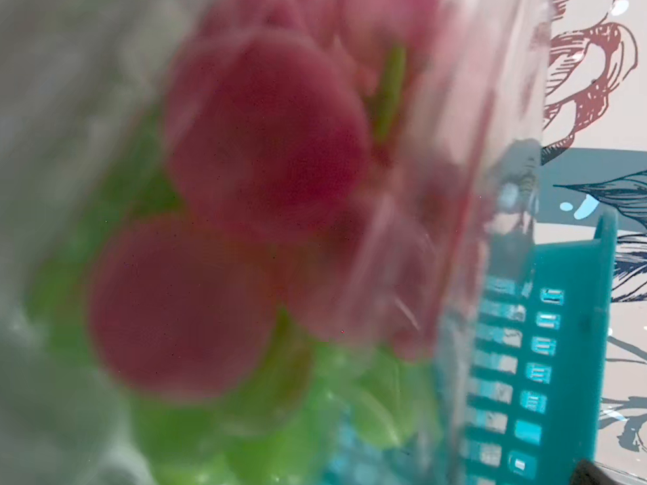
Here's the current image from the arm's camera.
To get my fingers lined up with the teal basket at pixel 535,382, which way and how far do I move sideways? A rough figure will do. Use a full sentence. In the left-right direction, the teal basket at pixel 535,382 is displaced from the claw by 7 centimeters right.
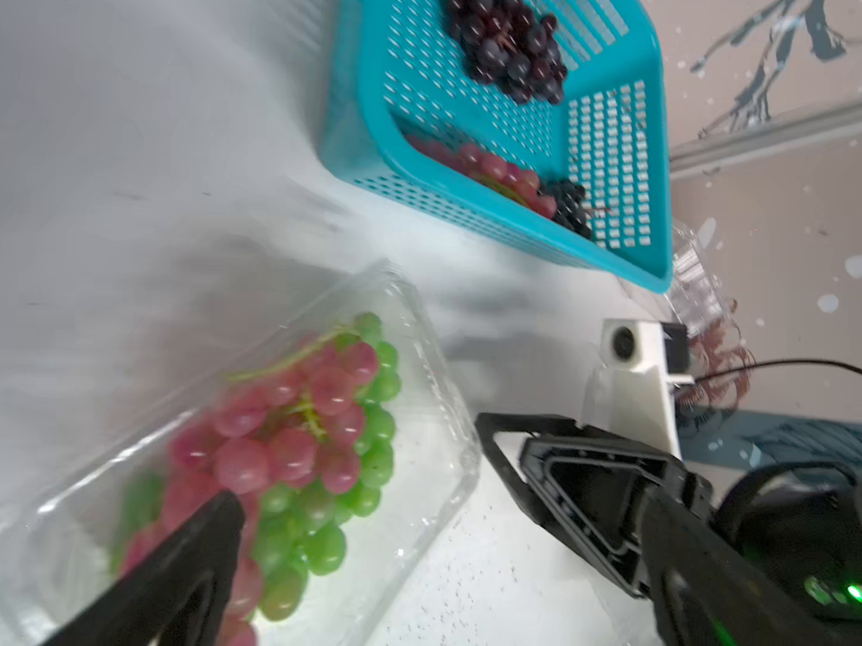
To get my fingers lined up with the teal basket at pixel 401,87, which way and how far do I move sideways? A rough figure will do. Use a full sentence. In the left-right direction, the teal basket at pixel 401,87 is displaced from the claw by 3 centimeters left.
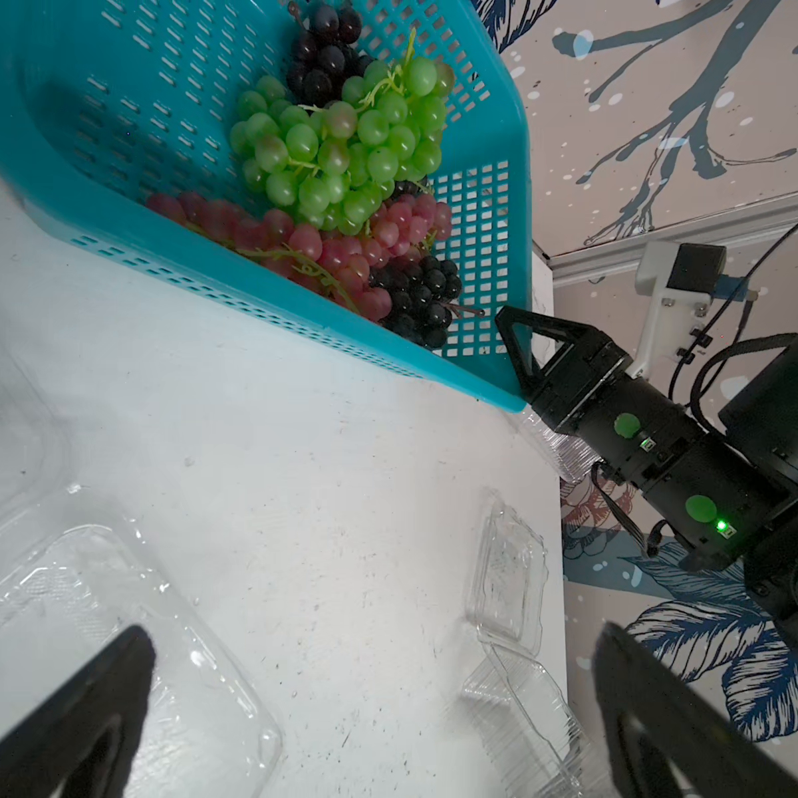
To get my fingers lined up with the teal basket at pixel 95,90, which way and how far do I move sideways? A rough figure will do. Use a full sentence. In the left-right direction, the teal basket at pixel 95,90 is displaced from the claw by 13 centimeters left.
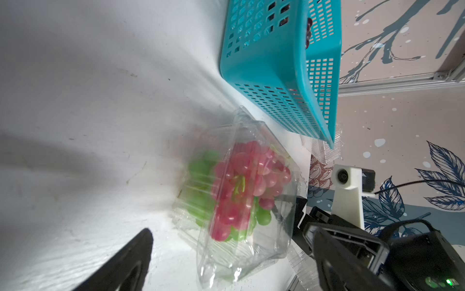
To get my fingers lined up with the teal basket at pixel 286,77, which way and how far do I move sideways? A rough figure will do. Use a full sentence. In the left-right direction, the teal basket at pixel 286,77 is displaced from the claw by 5 centimeters right.
